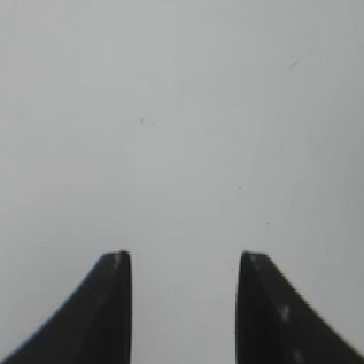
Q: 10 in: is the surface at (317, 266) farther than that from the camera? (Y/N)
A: Y.
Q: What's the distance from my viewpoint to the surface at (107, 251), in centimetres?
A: 36.0
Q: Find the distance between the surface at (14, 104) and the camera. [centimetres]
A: 43.4
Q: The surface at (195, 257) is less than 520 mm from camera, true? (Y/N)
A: Y.
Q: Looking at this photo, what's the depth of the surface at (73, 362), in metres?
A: 0.079
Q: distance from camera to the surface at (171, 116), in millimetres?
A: 445
